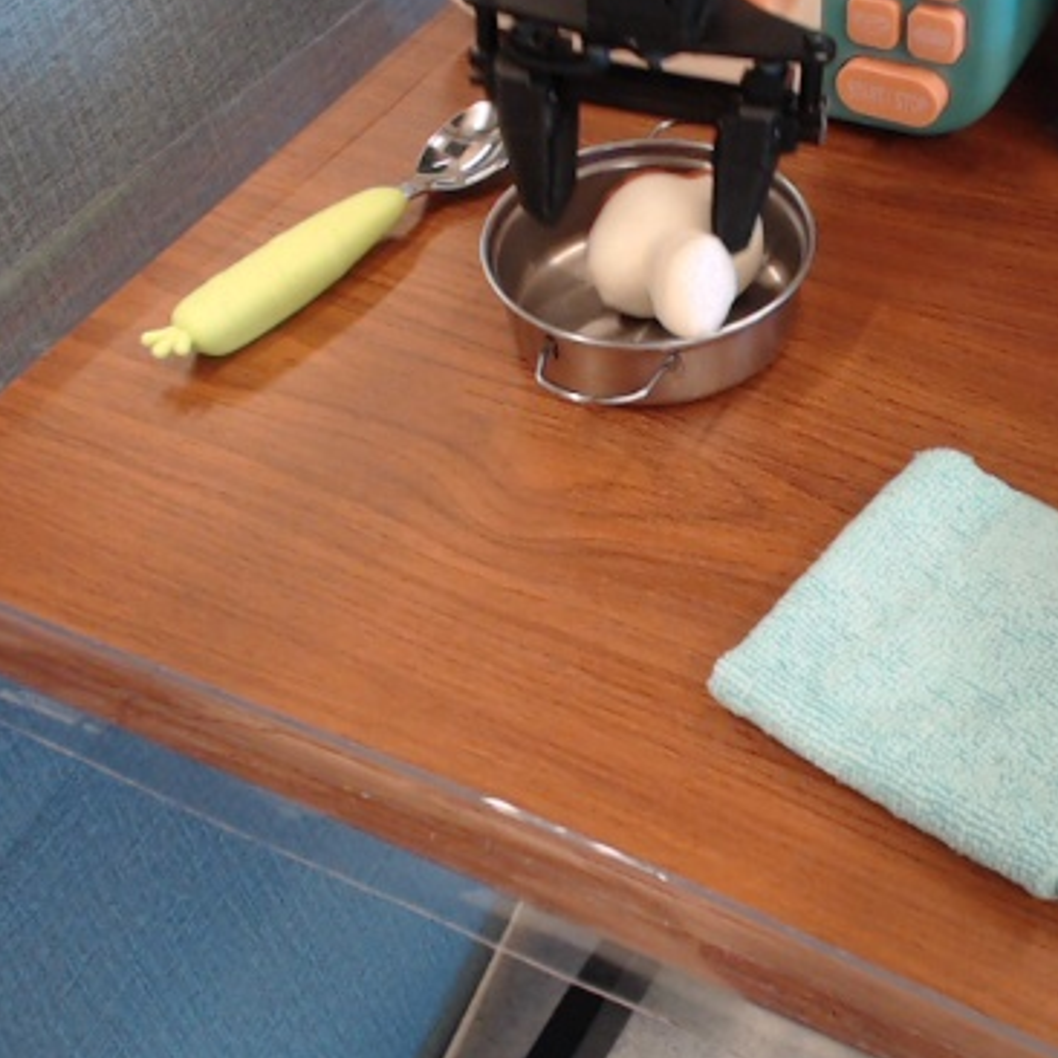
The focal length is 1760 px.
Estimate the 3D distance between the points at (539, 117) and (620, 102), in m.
0.023
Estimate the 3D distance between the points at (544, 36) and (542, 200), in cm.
4.7
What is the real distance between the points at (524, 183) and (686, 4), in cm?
7.7
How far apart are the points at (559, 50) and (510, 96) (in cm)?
2.2
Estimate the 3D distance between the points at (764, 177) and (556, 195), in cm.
6.8
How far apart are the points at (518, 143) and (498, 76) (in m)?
0.020
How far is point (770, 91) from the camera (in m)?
0.479
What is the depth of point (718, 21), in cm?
47.8
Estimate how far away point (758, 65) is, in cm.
48.4
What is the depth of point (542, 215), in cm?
51.3
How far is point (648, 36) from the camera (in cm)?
46.9
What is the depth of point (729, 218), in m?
0.499
